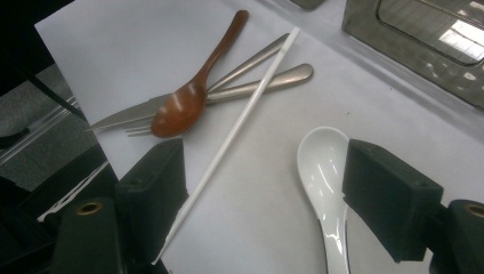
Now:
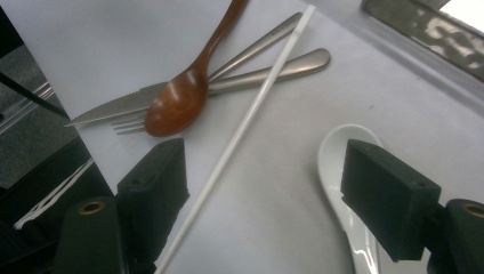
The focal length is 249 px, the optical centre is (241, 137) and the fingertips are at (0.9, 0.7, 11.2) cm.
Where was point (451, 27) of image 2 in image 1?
[418, 45]
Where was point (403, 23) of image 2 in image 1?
[378, 41]
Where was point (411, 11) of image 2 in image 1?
[384, 32]
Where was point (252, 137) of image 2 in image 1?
[243, 139]
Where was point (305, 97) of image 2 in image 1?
[290, 105]
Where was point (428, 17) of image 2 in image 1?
[398, 37]
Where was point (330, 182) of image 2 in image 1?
[307, 177]
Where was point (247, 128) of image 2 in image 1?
[238, 132]
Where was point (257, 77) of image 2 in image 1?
[249, 88]
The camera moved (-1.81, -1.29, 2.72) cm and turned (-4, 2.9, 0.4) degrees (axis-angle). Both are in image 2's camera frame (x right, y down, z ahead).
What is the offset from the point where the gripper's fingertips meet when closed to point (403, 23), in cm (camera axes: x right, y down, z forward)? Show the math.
In image 1: (378, 41)
Lens distortion: small
With the camera's turn undone = (378, 41) rotated by (4, -2.9, -0.4) degrees = (365, 22)
Parallax in x = 365 − 403 = -38 px
Pixels from centre = 365 − 241 = 124 px
Depth = (focal length × move right − pixels from centre × move ahead) / parallax = (249 × (-1.81) − 124 × 2.72) / (-38) = (-450.69 − 337.28) / (-38) = -787.97 / (-38) = 20.7 cm
Right of the camera ≈ 13.6 cm
Down from the camera ≈ -9.6 cm
Offset = (right, down, depth) − fingertips = (13.6, -9.6, 20.7) − (0.9, 0.7, 11.2) = (12.7, -10.3, 9.5) cm
Between the fingers? no
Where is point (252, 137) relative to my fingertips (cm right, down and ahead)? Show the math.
In image 1: (243, 139)
Lens distortion: small
With the camera's turn undone = (243, 139) rotated by (4, -2.9, -0.4) degrees = (230, 122)
Parallax in x = 230 − 252 = -22 px
Pixels from centre = 230 − 241 = -11 px
Depth = (focal length × move right − pixels from centre × move ahead) / parallax = (249 × (-1.81) − (-11) × 2.72) / (-22) = (-450.69 − (-29.92)) / (-22) = -420.77 / (-22) = 19.1 cm
Right of the camera = (x − centre x) × depth / focal length = (252 − 241) × 19.1 / 249 = 0.8 cm
Down from the camera = (y − centre y) × depth / focal length = (137 − 137) × 19.1 / 249 = 0.0 cm
Offset = (right, down, depth) − fingertips = (0.8, 0.0, 19.1) − (0.9, 0.7, 11.2) = (-0.1, -0.7, 7.9) cm
Between the fingers? no
